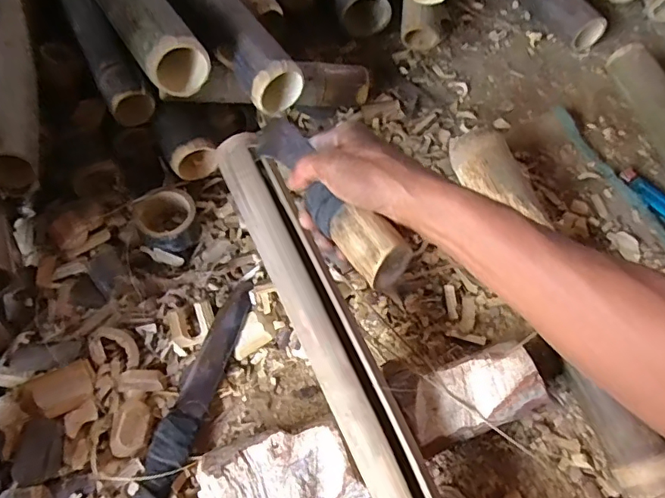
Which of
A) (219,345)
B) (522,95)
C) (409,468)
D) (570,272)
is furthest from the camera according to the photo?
(522,95)

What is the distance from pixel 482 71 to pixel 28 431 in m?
0.713

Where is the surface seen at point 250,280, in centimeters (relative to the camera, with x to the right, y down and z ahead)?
(-9.5, 3.6, 59.7)

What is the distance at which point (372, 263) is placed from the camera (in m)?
0.374

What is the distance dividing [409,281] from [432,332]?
6.3 cm

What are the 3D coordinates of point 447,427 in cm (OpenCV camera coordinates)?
(10.8, 16.8, 48.5)

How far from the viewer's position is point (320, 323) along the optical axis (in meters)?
0.476

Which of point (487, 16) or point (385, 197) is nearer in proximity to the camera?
point (385, 197)

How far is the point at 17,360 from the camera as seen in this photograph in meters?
0.555

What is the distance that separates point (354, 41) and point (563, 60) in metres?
0.300

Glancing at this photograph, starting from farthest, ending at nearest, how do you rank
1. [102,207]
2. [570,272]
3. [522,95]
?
1. [522,95]
2. [102,207]
3. [570,272]

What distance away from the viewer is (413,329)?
1.878ft

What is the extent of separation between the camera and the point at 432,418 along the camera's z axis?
19.26 inches

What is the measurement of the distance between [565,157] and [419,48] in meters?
0.246

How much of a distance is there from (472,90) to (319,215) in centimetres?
41.5

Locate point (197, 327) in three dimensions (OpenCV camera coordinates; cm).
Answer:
(-14.9, 8.7, 57.0)

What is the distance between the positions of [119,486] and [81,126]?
42.8 centimetres

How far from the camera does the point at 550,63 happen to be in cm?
73.4

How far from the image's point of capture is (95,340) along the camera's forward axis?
569 millimetres

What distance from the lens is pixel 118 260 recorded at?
0.602 metres

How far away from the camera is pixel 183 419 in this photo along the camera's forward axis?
0.523m

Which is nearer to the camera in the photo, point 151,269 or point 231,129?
point 151,269

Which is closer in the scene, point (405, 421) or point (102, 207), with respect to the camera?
point (405, 421)
